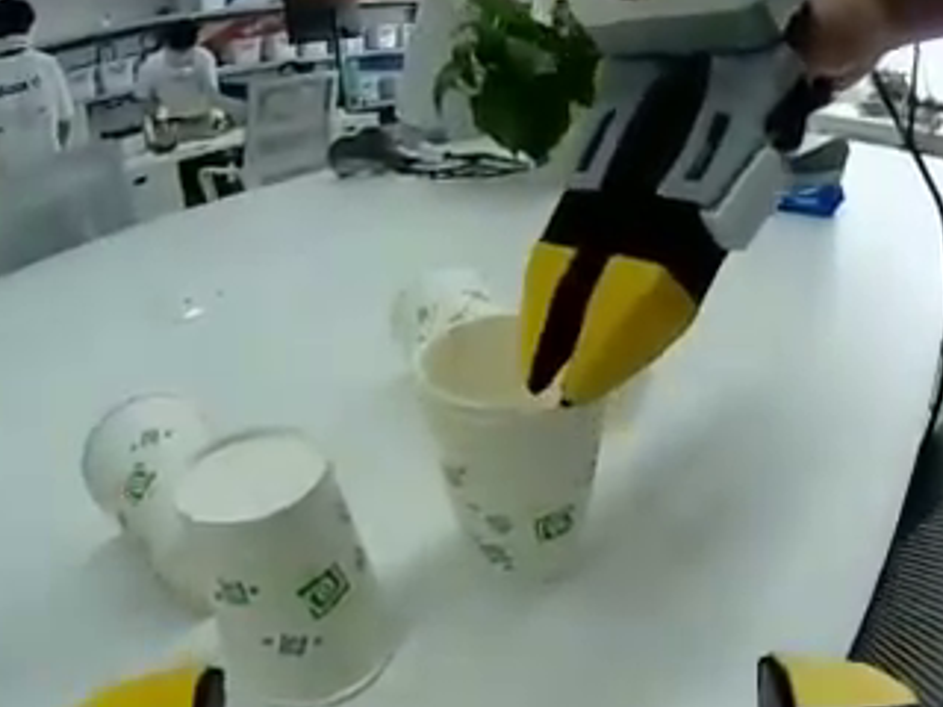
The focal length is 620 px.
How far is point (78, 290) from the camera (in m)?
0.691
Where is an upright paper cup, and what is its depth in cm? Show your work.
Pixel: (520, 463)
Edge pixels: (437, 453), (602, 406)
Span in the image = sqrt((602 - 437)**2 + (453 - 406)**2) = 172 px
True span ~ 6.0 cm
Depth = focal length * true span / span in the image = 620 * 6.0 / 172 = 21.6 cm
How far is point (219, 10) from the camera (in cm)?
422.7
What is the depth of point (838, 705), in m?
0.080
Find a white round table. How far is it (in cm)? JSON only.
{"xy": [122, 322], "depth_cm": 55.8}
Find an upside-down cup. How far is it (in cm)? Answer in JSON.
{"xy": [290, 564], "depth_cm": 17.6}
